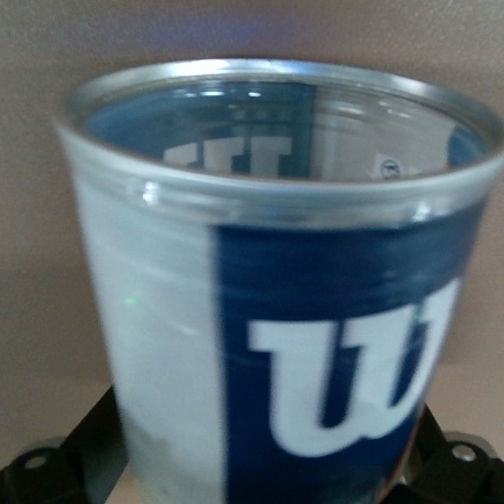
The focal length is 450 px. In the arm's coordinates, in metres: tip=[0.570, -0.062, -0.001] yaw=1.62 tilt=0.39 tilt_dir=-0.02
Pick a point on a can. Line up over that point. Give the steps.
Can: at (282, 210)
Where the gripper would land: (265, 381)
Gap right in the picture ≈ 0.011 m
Gap up in the picture ≈ 0.092 m
Picture right, in the arm's axes = (cos(yaw), sin(yaw)) = (cos(1.62), sin(1.62)) = (-0.049, 0.999)
Picture up, in the arm's axes = (-sin(yaw), cos(yaw)) = (-0.999, -0.049)
Move = gap right × picture right + gap up × picture up = 0.011 × (-0.049, 0.999) + 0.092 × (-0.999, -0.049) = (-0.092, 0.006) m
New position = tip + move = (0.570, -0.062) + (-0.092, 0.006) = (0.478, -0.056) m
Length of the move = √((-0.092)² + 0.006²) = 0.092 m
Already lined up (within 0.02 m)? 0.092 ≥ 0.02, so no
